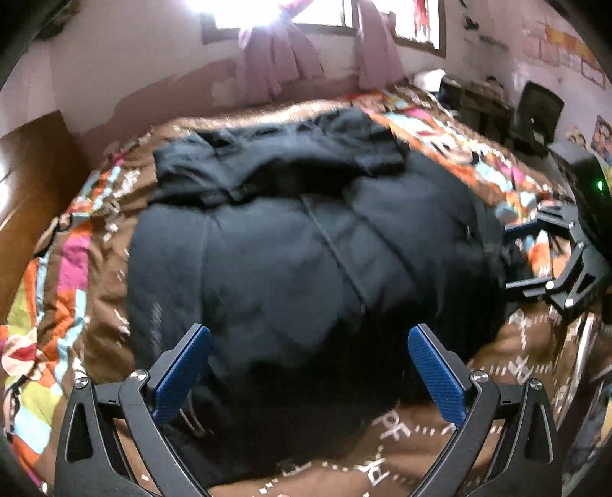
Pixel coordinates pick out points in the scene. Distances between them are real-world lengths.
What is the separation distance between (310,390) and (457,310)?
0.473 feet

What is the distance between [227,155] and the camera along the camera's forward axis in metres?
0.354

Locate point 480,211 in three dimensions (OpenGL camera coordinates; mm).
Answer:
(235, 62, -256)

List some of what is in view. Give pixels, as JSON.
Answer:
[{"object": "bed", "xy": [402, 432]}]

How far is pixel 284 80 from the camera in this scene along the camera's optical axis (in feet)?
3.114

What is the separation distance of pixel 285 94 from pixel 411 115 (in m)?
0.658

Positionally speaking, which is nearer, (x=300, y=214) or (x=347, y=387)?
(x=347, y=387)

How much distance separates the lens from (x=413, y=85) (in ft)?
3.751

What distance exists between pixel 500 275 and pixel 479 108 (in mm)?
1789

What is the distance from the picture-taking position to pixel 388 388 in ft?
0.543

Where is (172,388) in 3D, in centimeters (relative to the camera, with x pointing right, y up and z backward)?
(-5.2, -5.0, -6.6)

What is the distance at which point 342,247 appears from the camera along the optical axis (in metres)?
0.206

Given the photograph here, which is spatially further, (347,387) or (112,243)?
(112,243)

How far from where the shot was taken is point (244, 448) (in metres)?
0.112

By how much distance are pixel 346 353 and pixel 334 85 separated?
56.87 inches

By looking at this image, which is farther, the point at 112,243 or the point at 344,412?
the point at 112,243

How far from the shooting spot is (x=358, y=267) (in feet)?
0.615

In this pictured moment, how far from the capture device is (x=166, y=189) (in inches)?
11.60
